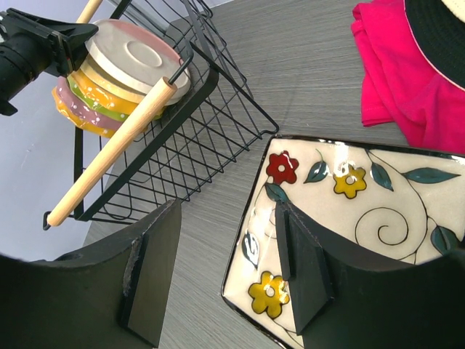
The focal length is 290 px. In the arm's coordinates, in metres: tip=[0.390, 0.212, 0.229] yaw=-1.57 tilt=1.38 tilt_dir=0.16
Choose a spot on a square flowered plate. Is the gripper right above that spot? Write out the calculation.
Square flowered plate: pixel (391, 199)
Where the gripper would land: (358, 259)
Offset right in the image ≈ 0.050 m
Offset up in the image ≈ 0.042 m
Image right, in the arm's axes = (cos(yaw), sin(yaw)) = (cos(-1.57), sin(-1.57)) = (0.001, -1.000)
Image up, in the arm's axes = (-sin(yaw), cos(yaw)) = (1.000, 0.001)
Move = offset right × image right + offset up × image up = 0.050 × (0.001, -1.000) + 0.042 × (1.000, 0.001) = (0.042, -0.050) m
New position = tip + move = (0.390, 0.212) + (0.042, -0.050) = (0.432, 0.162) m
Distance to move = √(0.042² + (-0.050)²) = 0.065 m
Lined up (within 0.02 m)? 0.065 ≥ 0.02, so no
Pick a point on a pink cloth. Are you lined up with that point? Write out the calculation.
Pink cloth: pixel (404, 91)
Where the gripper would land: (358, 259)
Offset right in the image ≈ 0.085 m
Offset up in the image ≈ 0.158 m
Image right, in the arm's axes = (cos(yaw), sin(yaw)) = (cos(-1.57), sin(-1.57)) = (0.001, -1.000)
Image up, in the arm's axes = (-sin(yaw), cos(yaw)) = (1.000, 0.001)
Move = offset right × image right + offset up × image up = 0.085 × (0.001, -1.000) + 0.158 × (1.000, 0.001) = (0.158, -0.085) m
New position = tip + move = (0.390, 0.212) + (0.158, -0.085) = (0.548, 0.127) m
Distance to move = √(0.158² + (-0.085)²) = 0.179 m
Lined up (within 0.02 m)? 0.179 ≥ 0.02, so no
